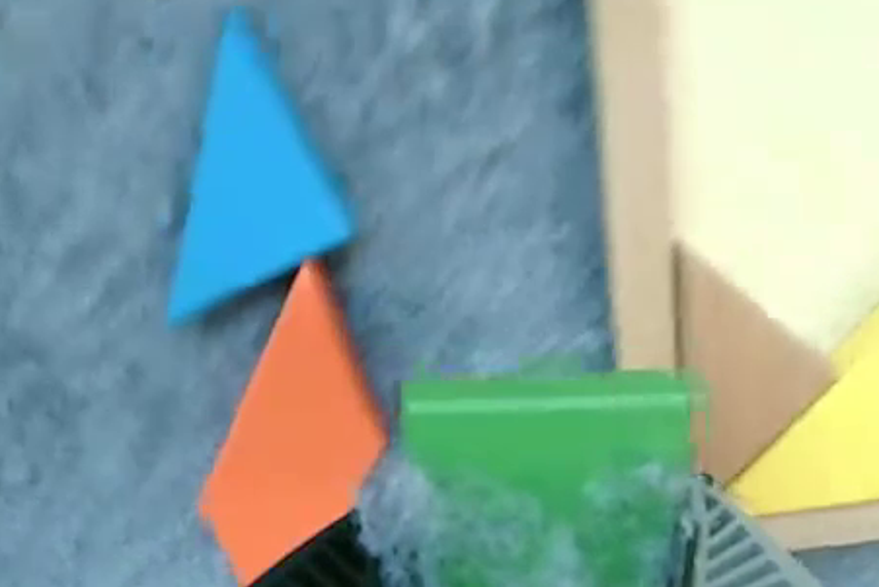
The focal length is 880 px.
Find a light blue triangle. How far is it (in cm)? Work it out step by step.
Pixel: (267, 213)
Endpoints: (197, 165), (336, 191)
Size in the image = sqrt((336 - 197)^2 + (191 - 165)^2) = 141 px
True size ≈ 2.1 cm
Distance from the camera = focal length * true size / size in the image = 880 * 2.1 / 141 = 13.1 cm
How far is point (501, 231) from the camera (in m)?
0.14
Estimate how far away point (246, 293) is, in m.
0.15
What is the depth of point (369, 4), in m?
0.13
